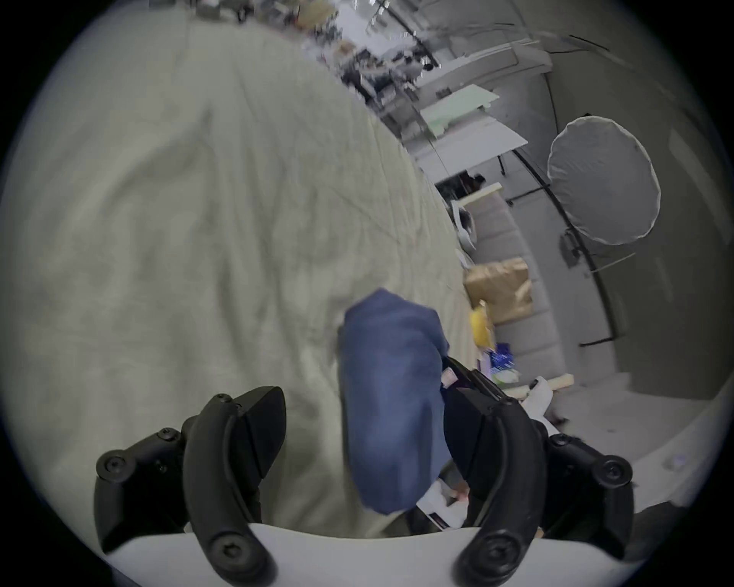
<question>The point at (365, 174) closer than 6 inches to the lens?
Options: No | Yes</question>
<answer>No</answer>
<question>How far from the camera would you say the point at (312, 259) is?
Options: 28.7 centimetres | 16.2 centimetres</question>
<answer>16.2 centimetres</answer>
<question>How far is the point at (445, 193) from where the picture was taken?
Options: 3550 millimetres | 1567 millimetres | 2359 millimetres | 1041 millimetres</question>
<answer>3550 millimetres</answer>
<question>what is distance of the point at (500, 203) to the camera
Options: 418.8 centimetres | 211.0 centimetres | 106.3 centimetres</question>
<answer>106.3 centimetres</answer>
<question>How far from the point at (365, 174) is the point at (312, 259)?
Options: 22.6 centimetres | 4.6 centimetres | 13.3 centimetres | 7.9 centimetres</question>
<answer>22.6 centimetres</answer>
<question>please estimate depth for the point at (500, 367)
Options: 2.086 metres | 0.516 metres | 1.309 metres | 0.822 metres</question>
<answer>0.822 metres</answer>
